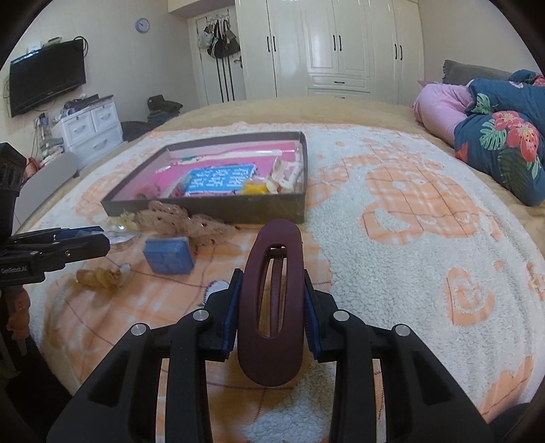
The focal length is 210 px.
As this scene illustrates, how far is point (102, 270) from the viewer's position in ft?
0.522

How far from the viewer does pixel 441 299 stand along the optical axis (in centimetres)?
11.9

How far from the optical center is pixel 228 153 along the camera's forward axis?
1.299 feet

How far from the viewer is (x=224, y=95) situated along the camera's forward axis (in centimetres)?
283.1

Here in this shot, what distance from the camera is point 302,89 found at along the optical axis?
7.195 feet

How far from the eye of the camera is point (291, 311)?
0.297ft

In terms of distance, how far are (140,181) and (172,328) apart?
0.361 meters

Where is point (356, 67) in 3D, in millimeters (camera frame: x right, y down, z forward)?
(1044, -1890, 1845)

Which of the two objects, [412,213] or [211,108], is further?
[211,108]

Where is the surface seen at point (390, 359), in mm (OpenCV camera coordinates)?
(45, 50, 56)

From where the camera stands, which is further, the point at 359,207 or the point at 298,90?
the point at 298,90

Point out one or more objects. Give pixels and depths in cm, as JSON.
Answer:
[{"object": "blue box", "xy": [169, 256], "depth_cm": 16.5}, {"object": "dark maroon hair clip", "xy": [272, 306], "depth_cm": 10.6}]

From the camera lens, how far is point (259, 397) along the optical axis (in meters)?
0.092

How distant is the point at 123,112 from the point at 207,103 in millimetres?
1714

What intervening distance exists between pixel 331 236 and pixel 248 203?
9.0 centimetres

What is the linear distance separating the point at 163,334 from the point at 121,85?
249.6 centimetres

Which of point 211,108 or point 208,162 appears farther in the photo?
point 211,108

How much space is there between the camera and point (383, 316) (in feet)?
0.404
